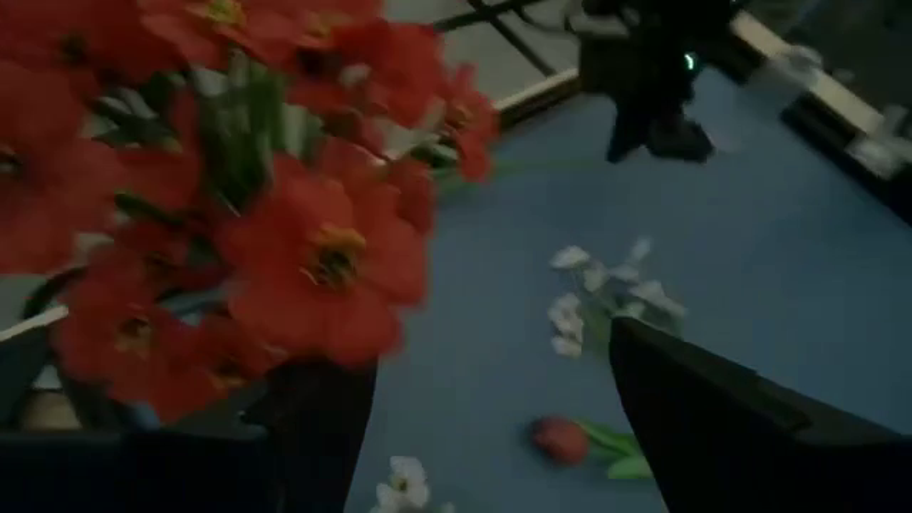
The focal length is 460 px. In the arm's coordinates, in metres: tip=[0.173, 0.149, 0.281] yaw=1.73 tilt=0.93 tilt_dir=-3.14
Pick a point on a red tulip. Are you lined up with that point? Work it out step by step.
Red tulip: pixel (559, 436)
Spot straight below the gripper: (402, 477)
Error right in the image ~ 0.122 m
Error up in the image ~ 0.035 m
Image right, in the arm's axes = (cos(yaw), sin(yaw)) = (cos(1.73), sin(1.73)) = (-0.159, 0.987)
Image up, in the arm's axes = (-sin(yaw), cos(yaw)) = (-0.987, -0.159)
Move = error right * image right + error up * image up = 0.122 * (-0.159, 0.987) + 0.035 * (-0.987, -0.159) = (-0.054, 0.115) m
New position = tip + move = (0.173, 0.149) + (-0.054, 0.115) = (0.119, 0.264) m
Distance to move = sqrt((-0.054)**2 + 0.115**2) = 0.127 m
Lined up (within 0.02 m)? 0.127 >= 0.02, so no
